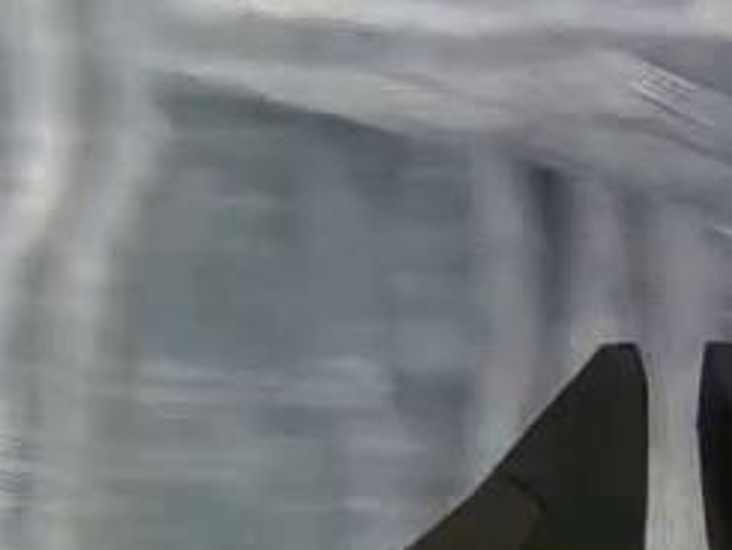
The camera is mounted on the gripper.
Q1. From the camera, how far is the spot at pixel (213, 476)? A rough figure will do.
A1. roughly 0.19 m

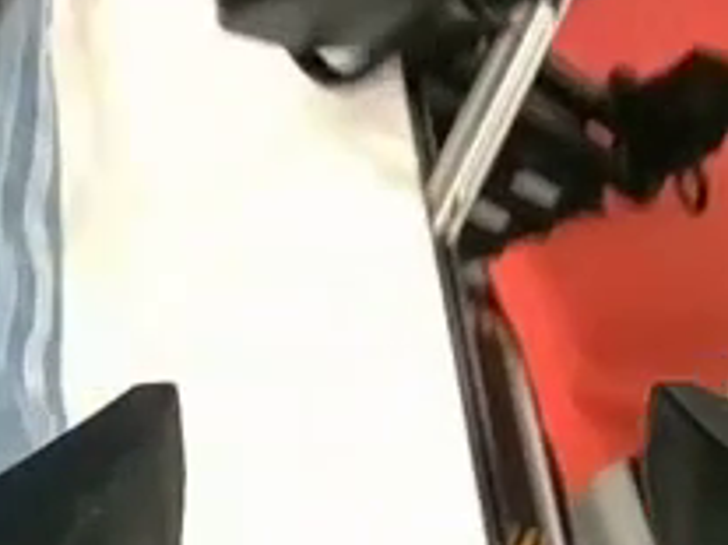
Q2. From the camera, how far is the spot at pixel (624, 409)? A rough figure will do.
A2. roughly 2.47 m

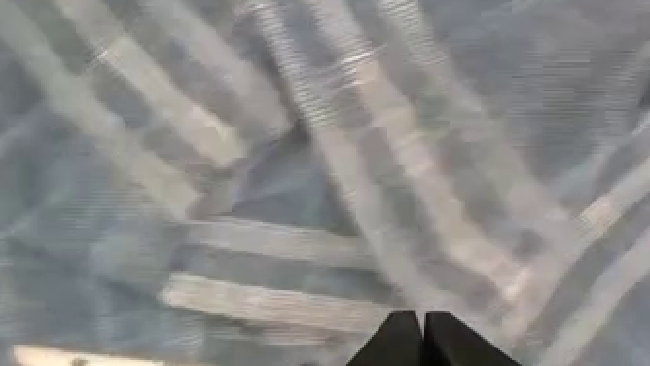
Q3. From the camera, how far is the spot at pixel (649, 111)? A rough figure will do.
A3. roughly 0.16 m

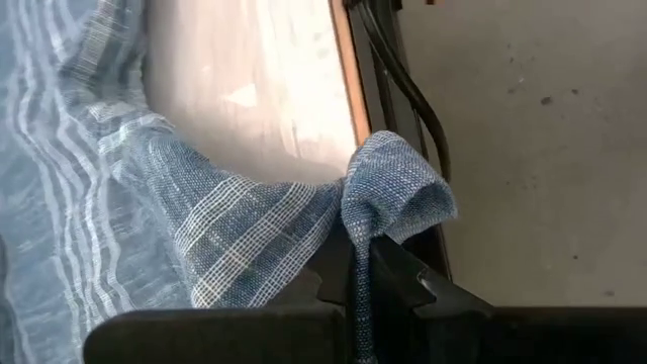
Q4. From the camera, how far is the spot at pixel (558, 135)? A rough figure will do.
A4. roughly 0.62 m

